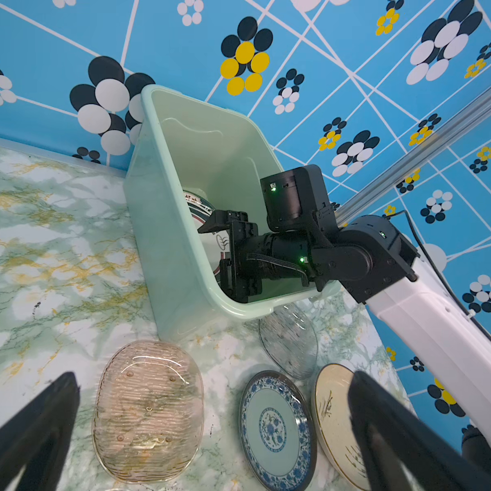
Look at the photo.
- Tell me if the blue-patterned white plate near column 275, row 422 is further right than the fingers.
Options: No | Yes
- Yes
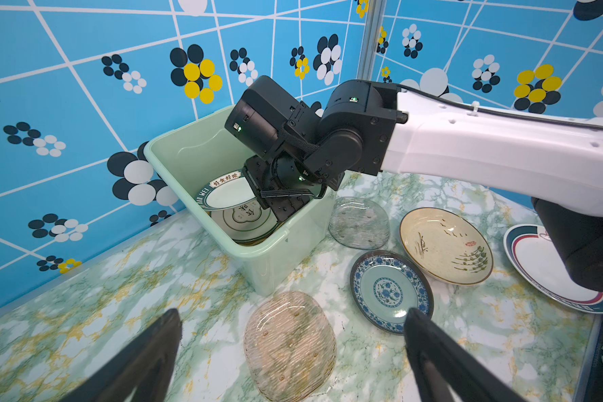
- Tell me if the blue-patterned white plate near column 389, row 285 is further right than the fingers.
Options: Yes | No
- Yes
